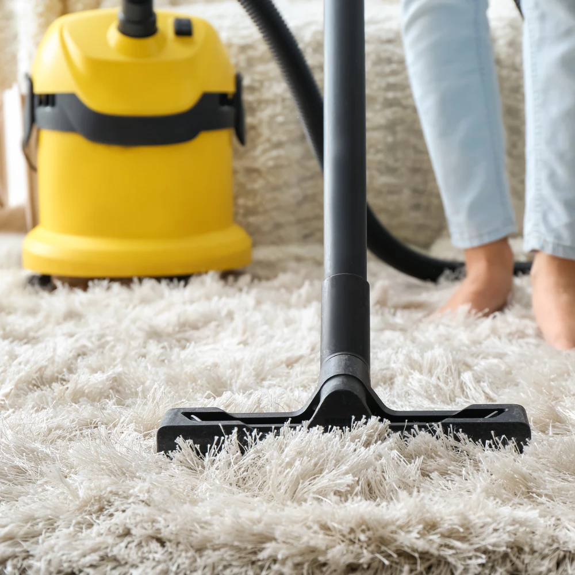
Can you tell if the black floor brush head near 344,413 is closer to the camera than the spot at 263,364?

yep

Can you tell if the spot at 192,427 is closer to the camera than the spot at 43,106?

yep

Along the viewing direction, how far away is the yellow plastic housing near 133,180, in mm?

1376

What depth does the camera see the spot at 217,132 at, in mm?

1429

